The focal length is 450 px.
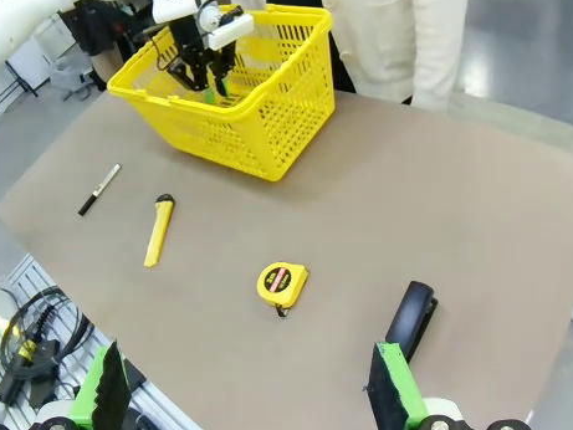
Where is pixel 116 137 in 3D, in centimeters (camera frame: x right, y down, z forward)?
(-43.3, -20.1, 109.4)

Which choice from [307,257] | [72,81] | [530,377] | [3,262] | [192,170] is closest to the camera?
[530,377]

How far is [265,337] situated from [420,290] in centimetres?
22.9

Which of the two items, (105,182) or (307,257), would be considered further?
(105,182)

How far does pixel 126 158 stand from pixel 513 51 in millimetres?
1920

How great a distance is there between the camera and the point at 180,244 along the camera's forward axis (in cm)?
77.5

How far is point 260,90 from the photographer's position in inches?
22.89

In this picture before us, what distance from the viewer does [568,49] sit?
1.833m

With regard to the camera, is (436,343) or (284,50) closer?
(436,343)

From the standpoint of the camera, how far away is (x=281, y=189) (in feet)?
2.455

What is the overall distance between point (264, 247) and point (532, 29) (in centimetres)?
213.4

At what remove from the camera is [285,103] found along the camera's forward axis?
0.642 metres

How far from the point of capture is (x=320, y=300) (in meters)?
0.602

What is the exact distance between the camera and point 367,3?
66.8cm

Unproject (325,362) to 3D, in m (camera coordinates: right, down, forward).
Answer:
(0.051, 0.183, 0.545)

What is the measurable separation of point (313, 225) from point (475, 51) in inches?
74.42

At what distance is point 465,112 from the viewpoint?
1.879 meters

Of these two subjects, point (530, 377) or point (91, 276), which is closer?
point (530, 377)

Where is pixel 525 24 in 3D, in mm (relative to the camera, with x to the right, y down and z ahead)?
(1301, -1003, 2049)

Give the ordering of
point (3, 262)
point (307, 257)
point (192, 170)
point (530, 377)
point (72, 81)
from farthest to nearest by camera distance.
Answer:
point (72, 81) > point (3, 262) > point (192, 170) > point (307, 257) > point (530, 377)

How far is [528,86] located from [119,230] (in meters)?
1.837

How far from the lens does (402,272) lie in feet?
1.877

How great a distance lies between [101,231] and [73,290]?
14.4 centimetres
